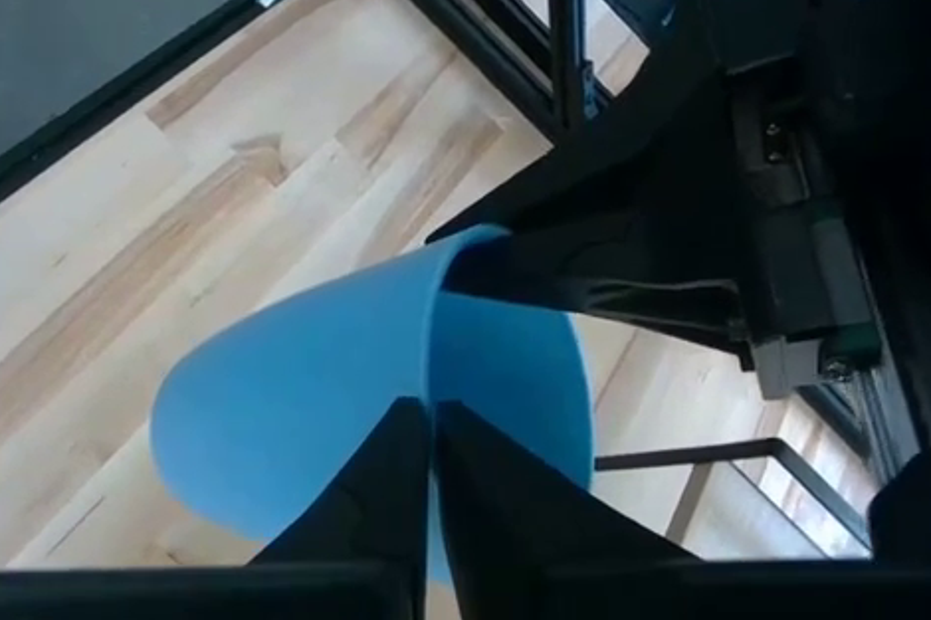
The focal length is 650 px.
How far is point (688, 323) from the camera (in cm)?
14.1
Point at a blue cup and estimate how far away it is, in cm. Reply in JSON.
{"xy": [274, 399], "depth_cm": 13.7}
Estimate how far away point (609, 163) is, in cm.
13.2
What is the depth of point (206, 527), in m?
0.352
